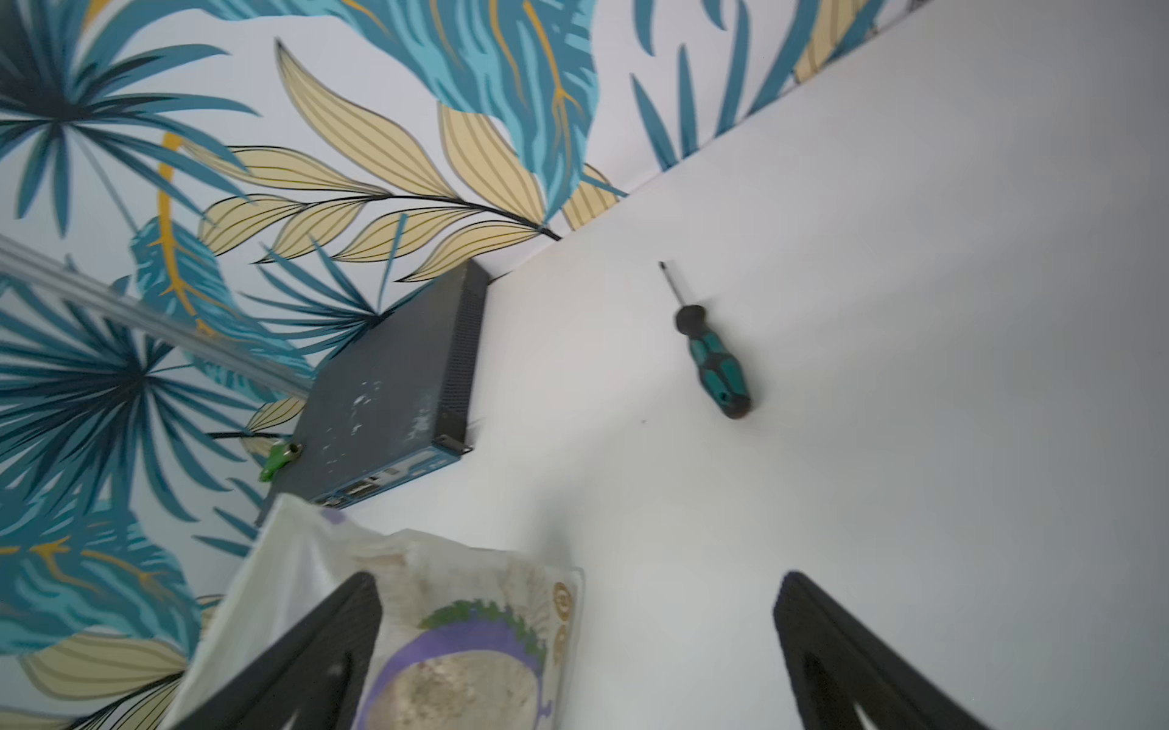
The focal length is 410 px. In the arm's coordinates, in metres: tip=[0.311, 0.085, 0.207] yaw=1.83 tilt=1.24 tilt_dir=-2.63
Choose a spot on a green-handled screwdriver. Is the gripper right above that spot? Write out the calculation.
Green-handled screwdriver: at (720, 371)
Spot straight below the gripper: (794, 667)
Gap right in the picture: about 0.010 m, after correcting for the viewing angle (in raw pixels, the point is left of the landing spot)
Gap up in the picture: about 0.154 m
Picture right, in the arm's axes = (cos(yaw), sin(yaw)) = (cos(1.83), sin(1.83)) = (-0.256, 0.967)
Picture up, in the arm's axes = (-sin(yaw), cos(yaw)) = (-0.967, -0.256)
Move = gap right * picture right + gap up * picture up = 0.010 * (-0.256, 0.967) + 0.154 * (-0.967, -0.256) = (-0.151, -0.030) m
New position = tip + move = (0.311, 0.085) + (-0.151, -0.030) = (0.160, 0.055) m
Length of the move = sqrt((-0.151)^2 + (-0.030)^2) = 0.154 m
Lined up (within 0.02 m)? 0.154 >= 0.02, so no
